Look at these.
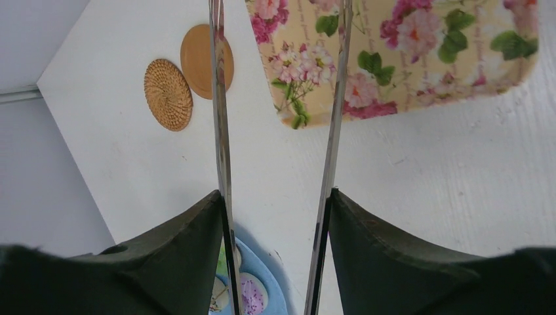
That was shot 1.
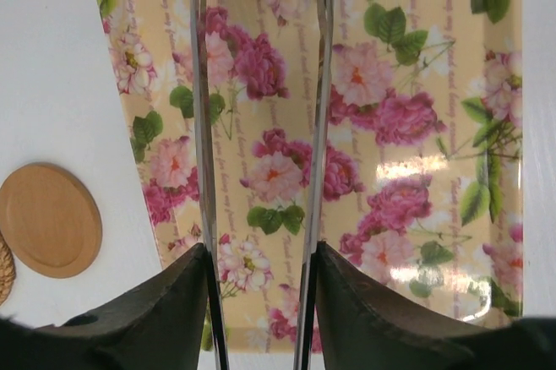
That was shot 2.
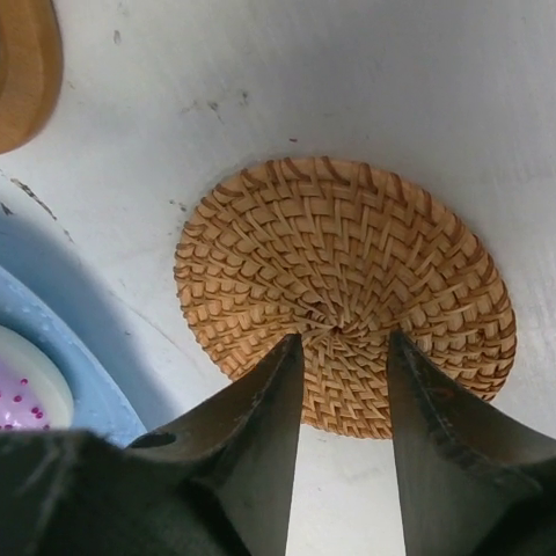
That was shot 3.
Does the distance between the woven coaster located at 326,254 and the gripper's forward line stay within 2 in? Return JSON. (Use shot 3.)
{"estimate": true}
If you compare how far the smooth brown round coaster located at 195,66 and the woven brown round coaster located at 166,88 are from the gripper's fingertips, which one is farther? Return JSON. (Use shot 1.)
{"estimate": "woven brown round coaster"}
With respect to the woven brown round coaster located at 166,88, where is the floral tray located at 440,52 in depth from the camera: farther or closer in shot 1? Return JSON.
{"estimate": "closer"}
